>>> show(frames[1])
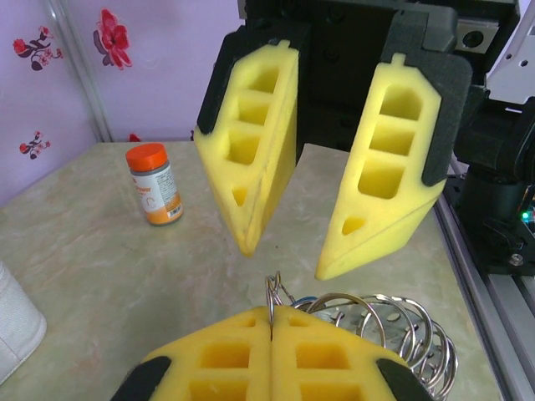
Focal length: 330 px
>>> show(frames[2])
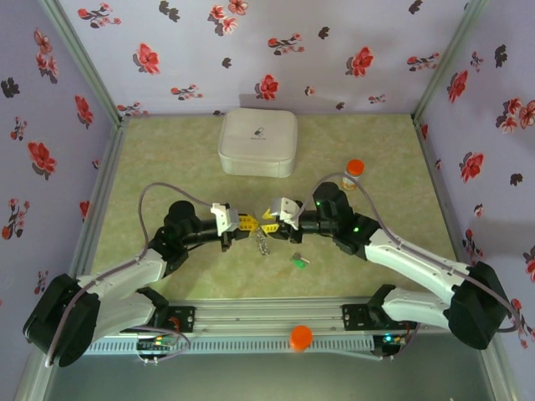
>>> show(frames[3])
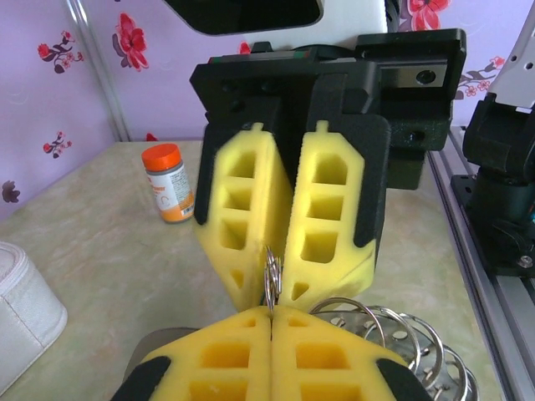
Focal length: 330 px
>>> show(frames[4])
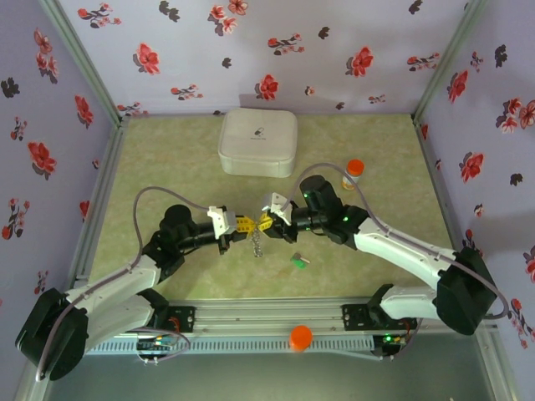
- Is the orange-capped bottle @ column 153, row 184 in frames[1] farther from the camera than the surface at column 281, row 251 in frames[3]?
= yes
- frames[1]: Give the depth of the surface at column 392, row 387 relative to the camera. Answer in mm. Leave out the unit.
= 55
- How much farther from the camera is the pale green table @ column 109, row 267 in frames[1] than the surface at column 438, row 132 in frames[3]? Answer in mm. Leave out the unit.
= 287
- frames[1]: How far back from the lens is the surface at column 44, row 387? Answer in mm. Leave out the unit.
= 285
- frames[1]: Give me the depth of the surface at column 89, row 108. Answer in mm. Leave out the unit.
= 789
